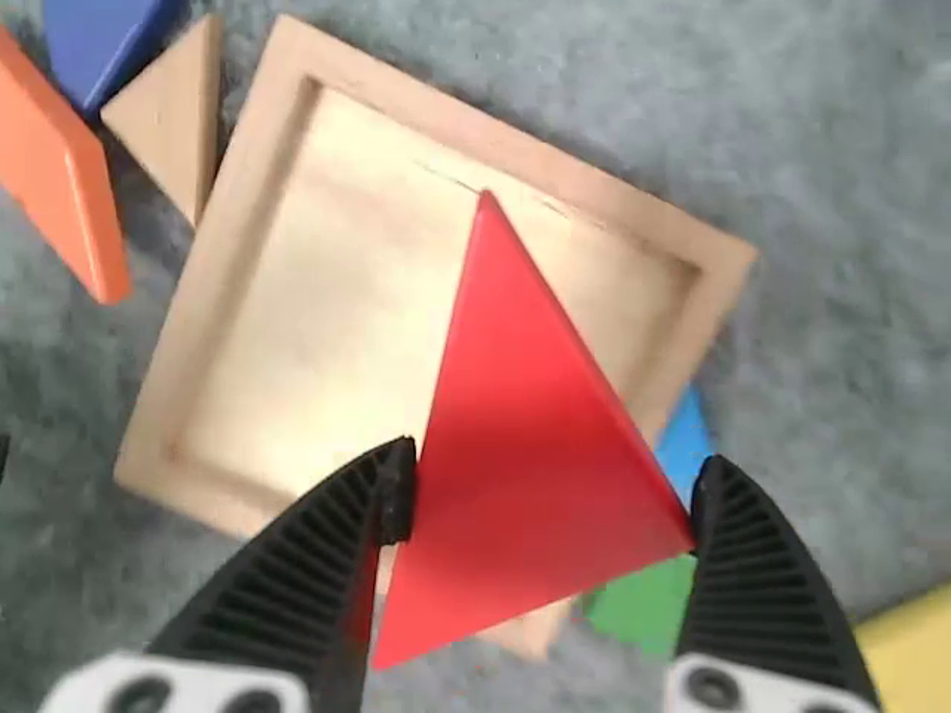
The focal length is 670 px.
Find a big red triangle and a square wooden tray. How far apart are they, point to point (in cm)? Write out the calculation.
Big red triangle: at (528, 447), depth ≈ 10.7 cm
Square wooden tray: at (220, 284), depth ≈ 17.2 cm
Gap across the image ≈ 8.2 cm
Depth gap = 17.2 − 10.7 = 6.5 cm
Total distance = √(gap across the image² + depth gap²) = √(8.2² + 6.5²) = 10.5 cm
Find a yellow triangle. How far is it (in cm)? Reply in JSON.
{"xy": [910, 654], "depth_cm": 18.4}
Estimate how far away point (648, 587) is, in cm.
17.8
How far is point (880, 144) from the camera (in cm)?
16.4
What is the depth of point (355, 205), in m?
0.17
